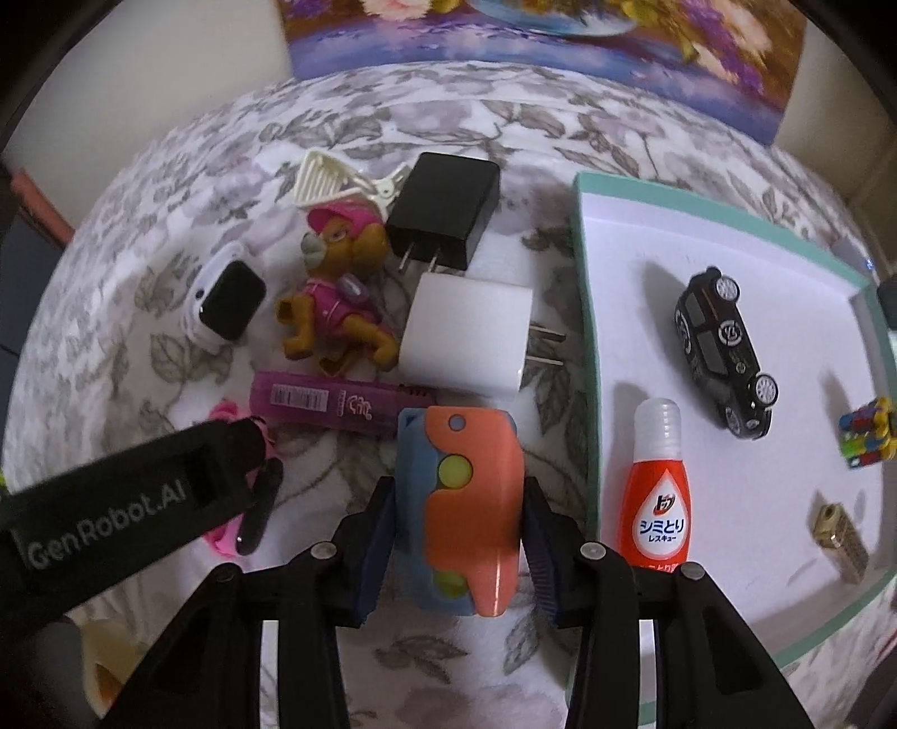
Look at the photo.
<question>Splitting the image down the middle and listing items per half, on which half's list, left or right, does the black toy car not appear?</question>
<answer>Left.</answer>
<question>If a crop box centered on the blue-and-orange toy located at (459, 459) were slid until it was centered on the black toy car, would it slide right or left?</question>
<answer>Right.</answer>
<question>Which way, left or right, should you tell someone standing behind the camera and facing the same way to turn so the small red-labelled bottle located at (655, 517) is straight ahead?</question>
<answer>Right.</answer>
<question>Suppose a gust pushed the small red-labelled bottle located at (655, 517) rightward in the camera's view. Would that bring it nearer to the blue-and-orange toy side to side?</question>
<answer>No.</answer>
